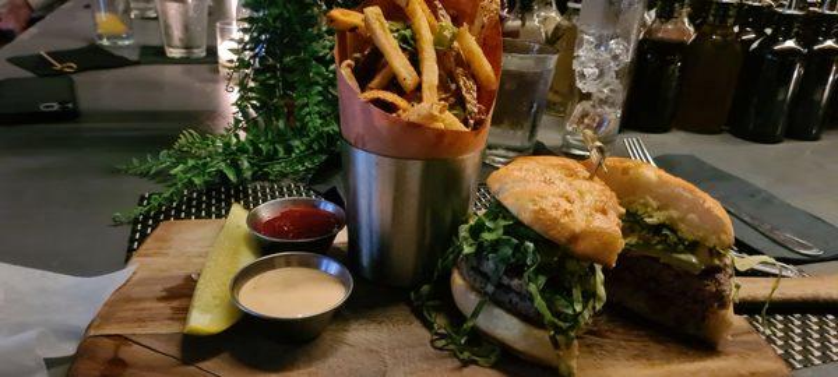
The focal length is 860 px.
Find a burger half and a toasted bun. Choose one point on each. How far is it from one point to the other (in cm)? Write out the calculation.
Burger half: at (671, 252), depth ~ 47.3 cm
Toasted bun: at (669, 200), depth ~ 48.4 cm
Difference in the image plane ~ 2.8 cm
Depth difference = 48.4 - 47.3 = 1.1 cm
Total distance = sqrt(difference in the image plane**2 + depth difference**2) = sqrt(2.8**2 + 1.1**2) = 3.0 cm
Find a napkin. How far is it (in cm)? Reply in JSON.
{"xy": [756, 210], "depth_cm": 60.4}
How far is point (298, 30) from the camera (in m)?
0.609
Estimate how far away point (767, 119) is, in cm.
77.0
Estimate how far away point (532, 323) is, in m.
0.434
